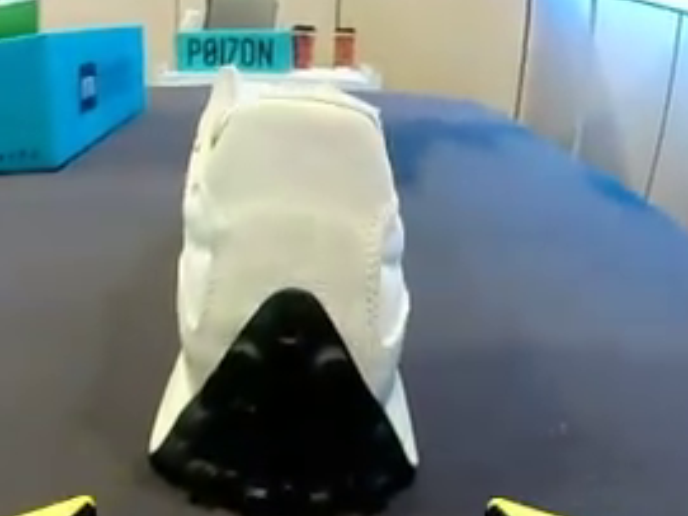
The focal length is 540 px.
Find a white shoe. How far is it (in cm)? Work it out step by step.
Pixel: (285, 413)
Edge pixels: (179, 283), (406, 314)
Size in the image = √((406 - 179)² + (314 - 283)²) = 229 px
Actual size ≈ 6.2 cm
Distance from the camera = focal length × actual size / size in the image = 540 × 6.2 / 229 = 14.6 cm
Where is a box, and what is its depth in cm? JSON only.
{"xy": [13, 102], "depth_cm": 45.3}
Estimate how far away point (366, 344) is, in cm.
14.0
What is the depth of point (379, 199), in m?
0.129
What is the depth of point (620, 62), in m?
1.945
